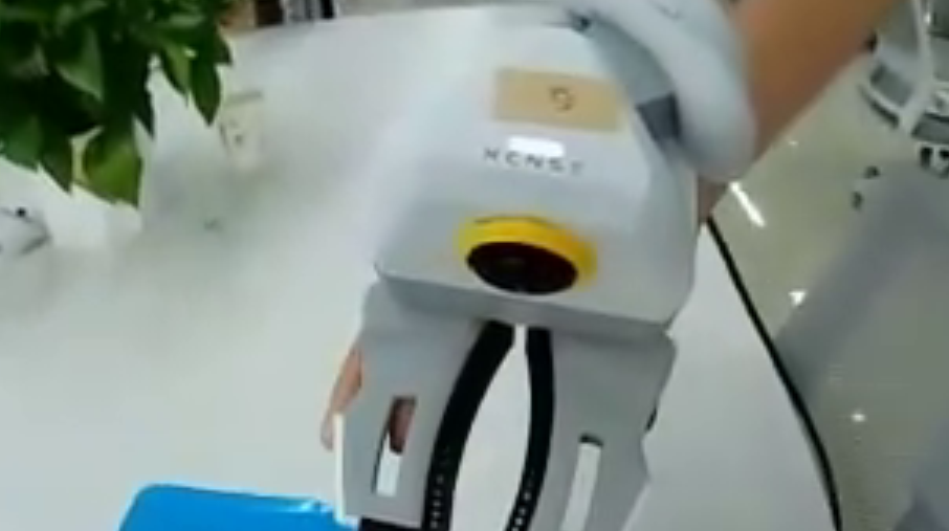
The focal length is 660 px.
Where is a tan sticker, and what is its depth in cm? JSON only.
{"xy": [564, 102], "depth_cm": 12.4}
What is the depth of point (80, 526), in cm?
34.0
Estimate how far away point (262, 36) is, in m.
1.582
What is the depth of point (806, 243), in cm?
194.2
